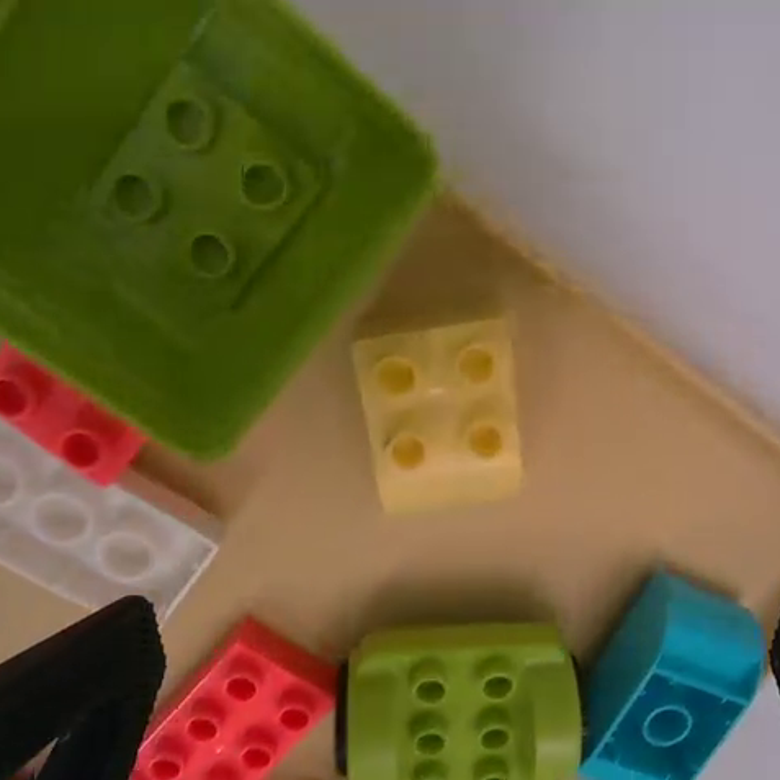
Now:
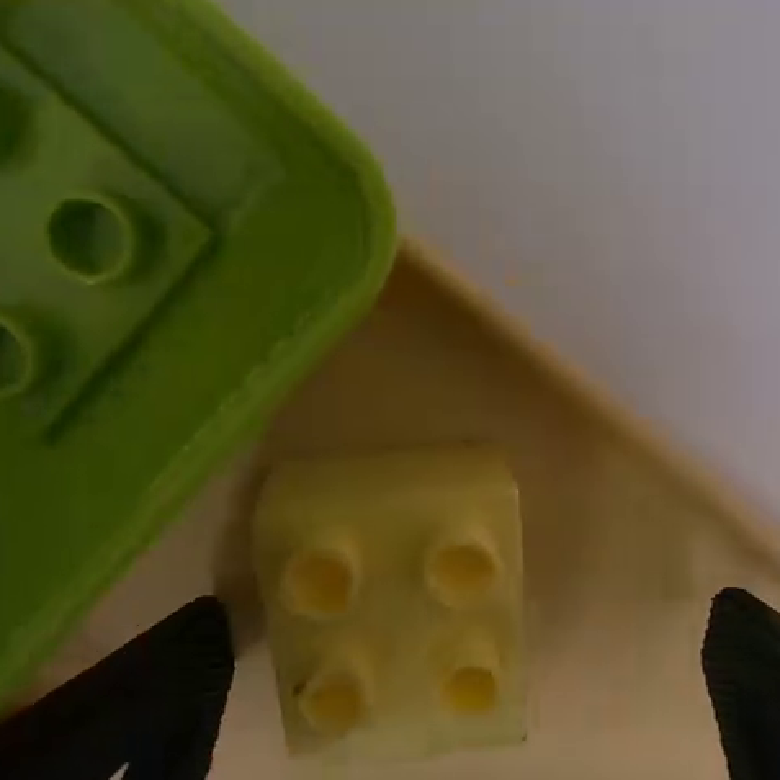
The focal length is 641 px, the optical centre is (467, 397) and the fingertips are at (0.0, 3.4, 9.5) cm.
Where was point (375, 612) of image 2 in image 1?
[430, 400]
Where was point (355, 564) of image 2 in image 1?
[416, 366]
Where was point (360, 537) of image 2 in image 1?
[418, 350]
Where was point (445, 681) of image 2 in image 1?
[470, 435]
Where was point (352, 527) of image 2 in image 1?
[414, 349]
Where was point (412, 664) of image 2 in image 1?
[453, 432]
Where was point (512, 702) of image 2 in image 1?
[514, 453]
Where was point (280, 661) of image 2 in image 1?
[373, 431]
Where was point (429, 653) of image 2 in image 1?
[460, 418]
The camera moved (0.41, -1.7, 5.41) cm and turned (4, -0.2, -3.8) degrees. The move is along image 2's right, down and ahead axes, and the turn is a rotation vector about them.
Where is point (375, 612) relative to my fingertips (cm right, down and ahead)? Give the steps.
Match in image 1: (430, 400)
Lens distortion: small
Without the rotation = (430, 400) rotated by (-4, 0.2, 3.8) degrees = (431, 442)
Disparity in y = 442 - 612 = -170 px
Pixels from centre = 442 - 397 = 45 px
Depth = (focal length * move down - pixels from centre * move ahead) / disparity = (641 * (-1.7) - 45 * 5.41) / (-170) = (-1089.7 - 243.45) / (-170) = -1333.15 / (-170) = 7.8 cm
Right of the camera = (x - centre x) * depth / focal length = (375 - 467) * 7.8 / 641 = -1.1 cm
Down from the camera = (y - centre y) * depth / focal length = (612 - 397) * 7.8 / 641 = 2.6 cm
From the fingertips = (right, down, depth) - fingertips = (-1.1, 2.6, 7.8) - (0.0, 3.4, 9.5) = (-1.1, -0.8, -1.7) cm
Would the fingertips close on that exact spot? maybe
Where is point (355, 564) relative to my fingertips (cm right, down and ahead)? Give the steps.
Match in image 1: (416, 366)
Lens distortion: small
Without the rotation = (416, 366) rotated by (-4, 0.2, 3.8) degrees = (419, 408)
Disparity in y = 408 - 564 = -156 px
Pixels from centre = 408 - 397 = 11 px
Depth = (focal length * move down - pixels from centre * move ahead) / disparity = (641 * (-1.7) - 11 * 5.41) / (-156) = (-1089.7 - 59.51) / (-156) = -1149.21 / (-156) = 7.4 cm
Right of the camera = (x - centre x) * depth / focal length = (355 - 467) * 7.4 / 641 = -1.3 cm
Down from the camera = (y - centre y) * depth / focal length = (564 - 397) * 7.4 / 641 = 1.9 cm
From the fingertips = (right, down, depth) - fingertips = (-1.3, 1.9, 7.4) - (0.0, 3.4, 9.5) = (-1.3, -1.5, -2.1) cm
Would the fingertips close on that exact spot? no
